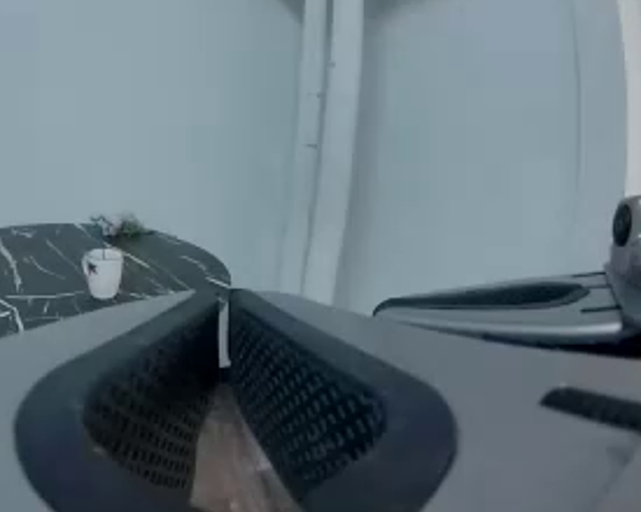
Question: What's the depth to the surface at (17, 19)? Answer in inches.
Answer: Approximately 31 inches.

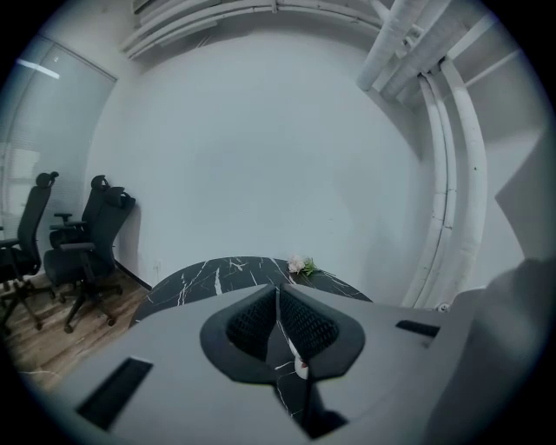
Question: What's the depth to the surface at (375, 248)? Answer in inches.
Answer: Approximately 30 inches.

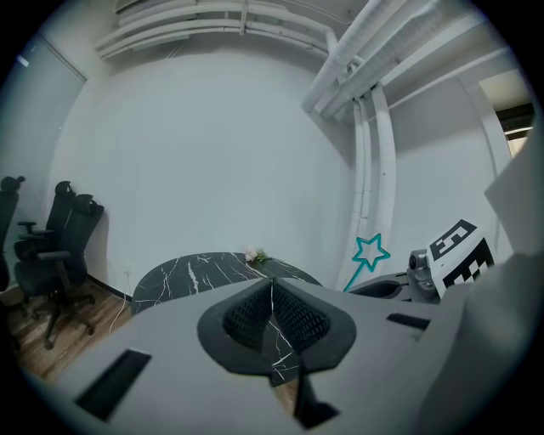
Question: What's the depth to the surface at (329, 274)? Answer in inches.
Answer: Approximately 46 inches.

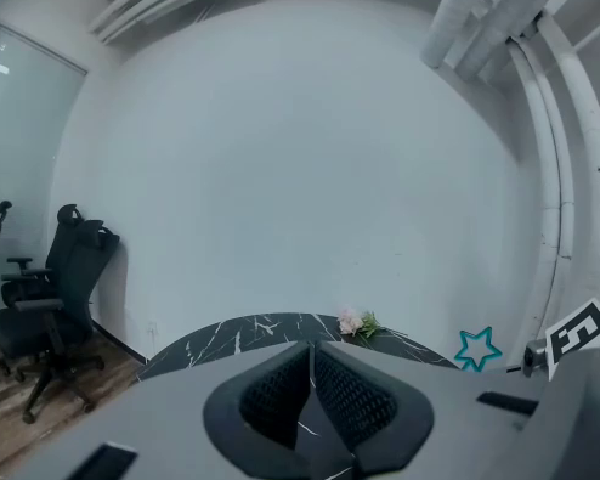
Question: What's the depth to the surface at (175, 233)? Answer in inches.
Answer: Approximately 33 inches.

